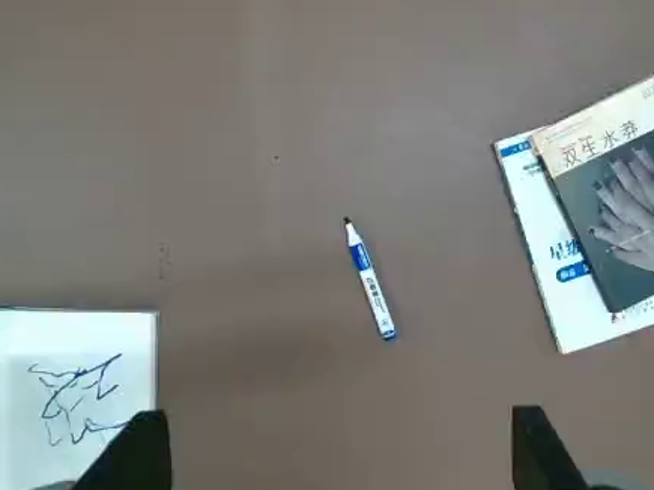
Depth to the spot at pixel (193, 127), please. around 62.0 cm
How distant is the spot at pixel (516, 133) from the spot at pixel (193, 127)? around 34.3 cm
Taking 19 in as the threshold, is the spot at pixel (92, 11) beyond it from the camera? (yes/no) yes
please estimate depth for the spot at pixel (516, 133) around 60.1 cm
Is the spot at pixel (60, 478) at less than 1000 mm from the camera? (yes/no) yes
